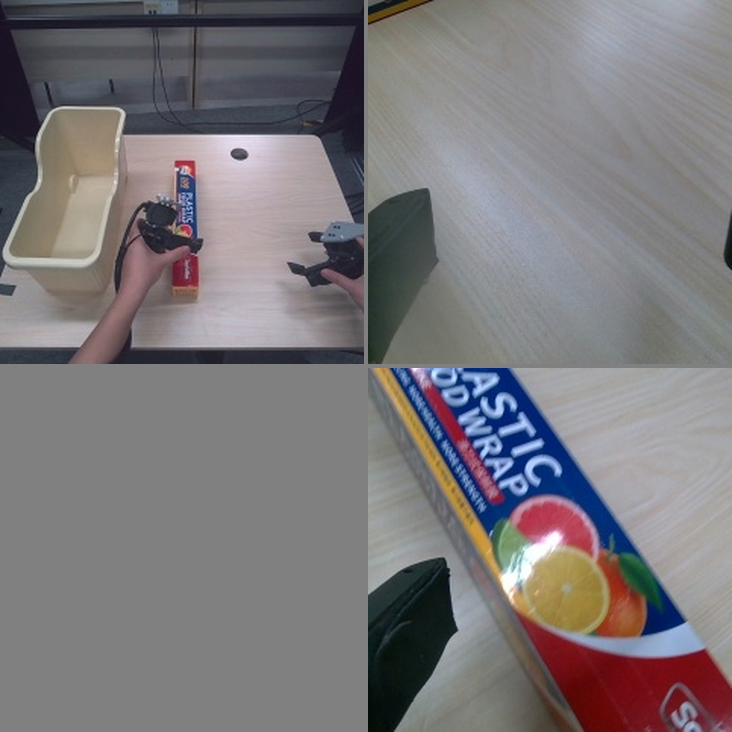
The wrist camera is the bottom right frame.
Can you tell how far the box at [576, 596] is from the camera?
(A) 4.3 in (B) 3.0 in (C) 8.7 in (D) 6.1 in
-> (A) 4.3 in
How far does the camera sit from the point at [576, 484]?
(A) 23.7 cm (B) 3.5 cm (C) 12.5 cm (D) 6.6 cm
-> (C) 12.5 cm
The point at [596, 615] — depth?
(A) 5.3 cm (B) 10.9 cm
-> (B) 10.9 cm
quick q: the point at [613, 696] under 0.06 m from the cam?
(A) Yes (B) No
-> (B) No
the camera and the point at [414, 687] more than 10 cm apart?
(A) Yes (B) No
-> (B) No
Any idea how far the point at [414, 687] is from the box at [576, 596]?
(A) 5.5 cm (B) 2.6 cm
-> (A) 5.5 cm
